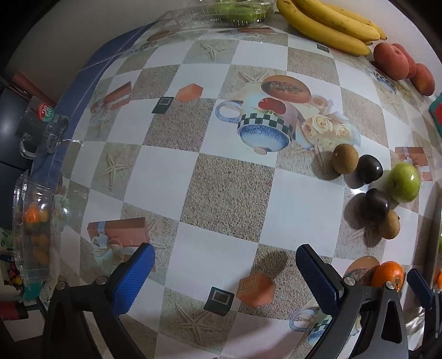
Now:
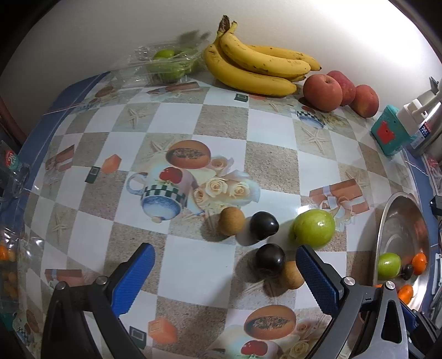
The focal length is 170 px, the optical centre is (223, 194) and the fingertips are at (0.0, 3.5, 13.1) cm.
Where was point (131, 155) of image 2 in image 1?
[215, 84]
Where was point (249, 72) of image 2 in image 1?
[327, 26]
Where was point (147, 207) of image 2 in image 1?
[246, 137]
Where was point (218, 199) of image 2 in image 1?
[326, 136]
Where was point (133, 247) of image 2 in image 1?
[229, 182]
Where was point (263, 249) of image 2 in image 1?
[371, 192]
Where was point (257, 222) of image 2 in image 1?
[365, 164]
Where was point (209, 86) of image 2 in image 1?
[286, 33]
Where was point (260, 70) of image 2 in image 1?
[338, 27]
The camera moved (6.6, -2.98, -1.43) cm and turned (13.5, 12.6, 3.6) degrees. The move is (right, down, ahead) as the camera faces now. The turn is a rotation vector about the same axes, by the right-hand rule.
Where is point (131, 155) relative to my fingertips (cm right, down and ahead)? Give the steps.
In image 1: (215, 84)
Lens distortion: too large to triangulate
Depth by eye ~ 18.8 cm
Right of the camera ~ -11.8 cm
Down from the camera ~ -4.9 cm
Offset = (right, down, depth) - fingertips = (-11.8, -4.9, 18.8) - (0.0, 3.5, 13.1) = (-11.8, -8.4, 5.7) cm
Between the fingers? no
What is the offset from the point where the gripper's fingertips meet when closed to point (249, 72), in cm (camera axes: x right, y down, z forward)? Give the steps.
In image 1: (327, 26)
Lens distortion: too large to triangulate
Depth by eye ~ 22.1 cm
Right of the camera ~ 4.2 cm
Down from the camera ~ -19.8 cm
Offset = (right, down, depth) - fingertips = (4.2, -19.8, 22.1) - (0.0, 3.5, 13.1) = (4.2, -23.3, 9.0) cm
Between the fingers? no
